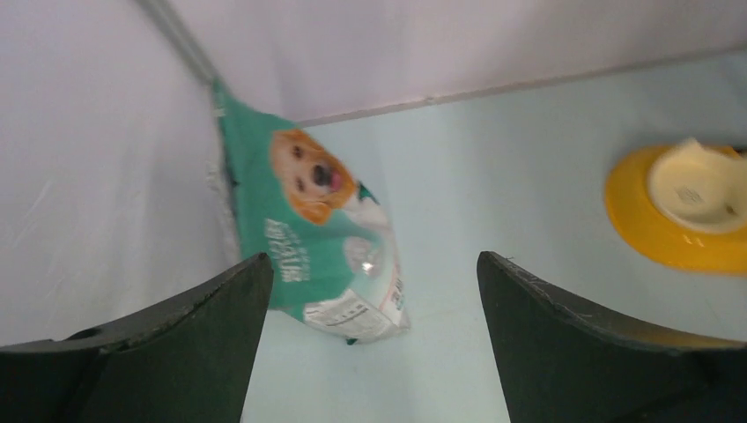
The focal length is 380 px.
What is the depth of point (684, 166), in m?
0.565
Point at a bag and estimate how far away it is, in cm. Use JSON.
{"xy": [304, 213], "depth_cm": 36.3}
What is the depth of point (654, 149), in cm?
59.3
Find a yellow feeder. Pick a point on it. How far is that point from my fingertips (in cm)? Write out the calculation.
Where the fingertips would meet: at (369, 257), depth ≈ 14.9 cm
Yellow feeder: at (676, 189), depth ≈ 55.9 cm
Ahead = object depth - fingertip depth = 55.9 - 14.9 = 41.0 cm
Right of the fingertips ≈ 45.0 cm
Down from the fingertips ≈ -5.1 cm
Distance = sqrt(ahead^2 + right^2 + down^2) = sqrt(41.0^2 + 45.0^2 + (-5.1)^2) = 61.1 cm
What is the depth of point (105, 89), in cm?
44.2
